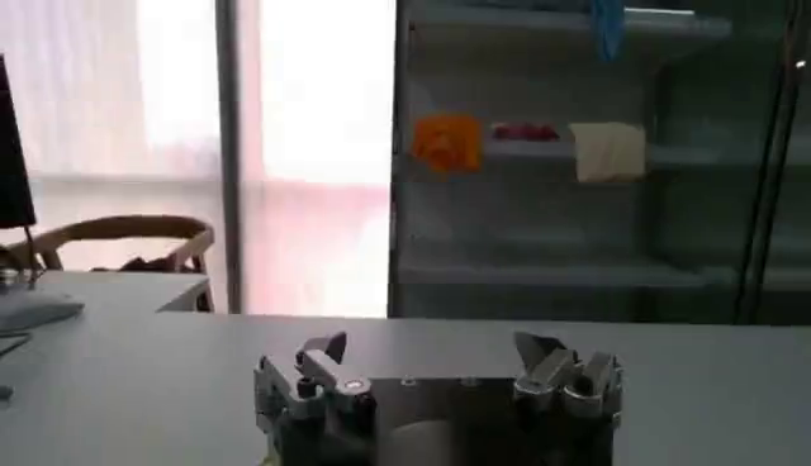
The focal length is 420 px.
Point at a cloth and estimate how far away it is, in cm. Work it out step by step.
Pixel: (610, 143)
Edge pixels: (575, 152), (644, 152)
Apparent size = 644 − 575 = 69 px
Real size ≈ 19.4 cm
Distance from the camera = focal length × real size ÷ apparent size = 420 × 19.4 ÷ 69 = 118.1 cm
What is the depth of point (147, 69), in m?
1.702
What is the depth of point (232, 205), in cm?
176.9
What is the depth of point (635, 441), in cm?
38.1
